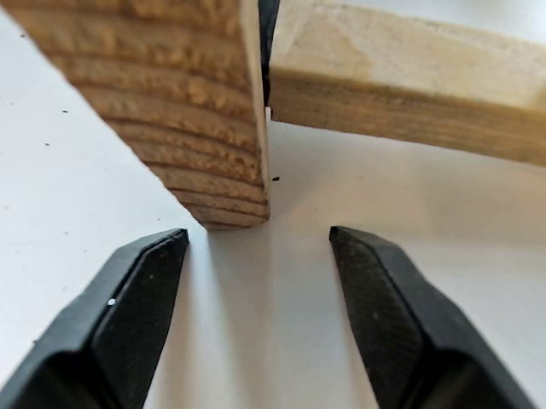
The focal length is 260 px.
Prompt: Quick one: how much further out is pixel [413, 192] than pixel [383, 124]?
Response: 0.9 in

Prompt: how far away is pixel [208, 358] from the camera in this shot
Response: 3.4 in

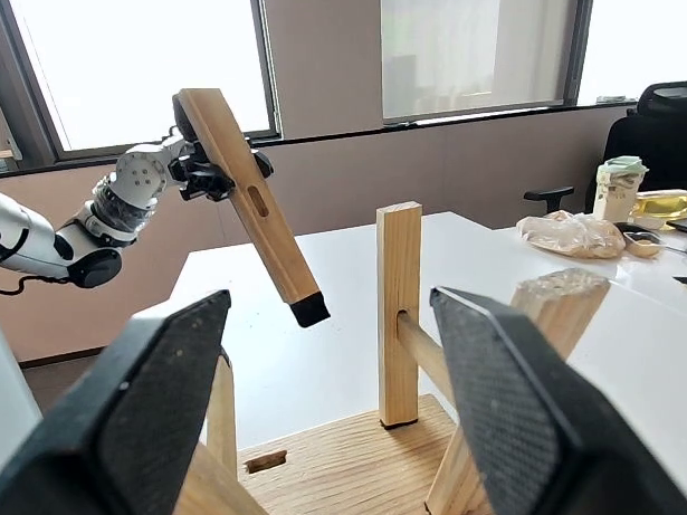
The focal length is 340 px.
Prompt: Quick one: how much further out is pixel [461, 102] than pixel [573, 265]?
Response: 38.3 in

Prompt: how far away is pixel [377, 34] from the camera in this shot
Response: 52.6 in

